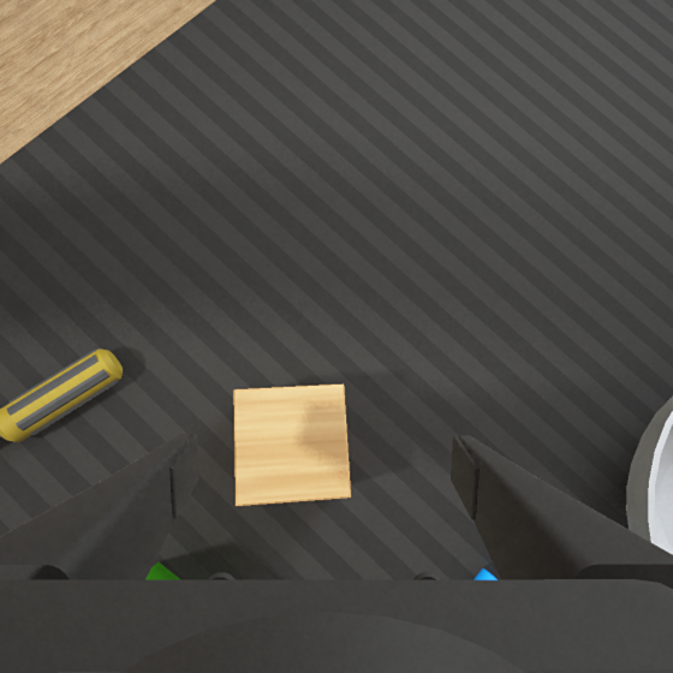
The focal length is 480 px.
How far into the scene is the cube near 291,445, counting from the camera? Answer in mm. -> 218
Find the depth of the spot at pixel 87,147. Answer in mm. -> 294
Next, the distance between the spot at pixel 87,147 and the cube near 291,445. Answer in mm. -> 224
Could you estimate how far the spot at pixel 537,308 is from the camera? Answer in mm. -> 298
Please verify whether the lens is less than 150 mm from the spot at pixel 667,155. (Y/N) -> N.
Estimate the camera's range to the spot at pixel 142,374. Answer in mm. -> 268
Who's closer to the camera, the spot at pixel 176,5 or the spot at pixel 468,362? -> spot at pixel 468,362
How far do you reckon the spot at pixel 142,374 is from the spot at pixel 176,5? Answer in mm. -> 1571
